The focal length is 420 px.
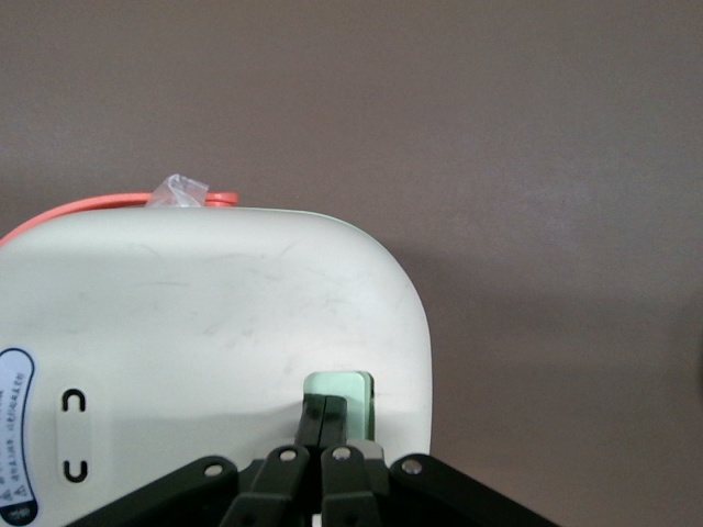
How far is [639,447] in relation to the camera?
360 mm

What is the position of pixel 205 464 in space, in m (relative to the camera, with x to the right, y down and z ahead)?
(-0.037, 0.049, 0.103)

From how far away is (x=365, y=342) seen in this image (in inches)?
6.06

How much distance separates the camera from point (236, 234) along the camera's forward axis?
5.99 inches

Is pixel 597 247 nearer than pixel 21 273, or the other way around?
pixel 21 273

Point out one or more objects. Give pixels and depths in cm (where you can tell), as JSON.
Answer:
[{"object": "blue-edged oval panel", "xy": [14, 429]}, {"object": "small mint-green button", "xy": [348, 387], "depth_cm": 15.3}]

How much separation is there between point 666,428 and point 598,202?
0.671 ft

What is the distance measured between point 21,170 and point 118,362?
0.263 meters

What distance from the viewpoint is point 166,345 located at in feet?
0.485

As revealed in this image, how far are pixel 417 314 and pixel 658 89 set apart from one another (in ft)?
1.064

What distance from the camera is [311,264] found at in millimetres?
153

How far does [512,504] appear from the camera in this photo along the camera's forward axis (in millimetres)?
88

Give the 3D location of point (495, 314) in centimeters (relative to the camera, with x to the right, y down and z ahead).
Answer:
(11.4, 4.1, 34.5)

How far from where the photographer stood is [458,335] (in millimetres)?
345

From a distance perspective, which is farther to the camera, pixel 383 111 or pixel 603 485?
pixel 603 485

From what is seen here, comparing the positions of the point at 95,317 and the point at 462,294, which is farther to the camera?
the point at 462,294

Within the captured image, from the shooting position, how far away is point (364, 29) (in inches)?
12.74

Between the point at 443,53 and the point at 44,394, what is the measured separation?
0.329 meters
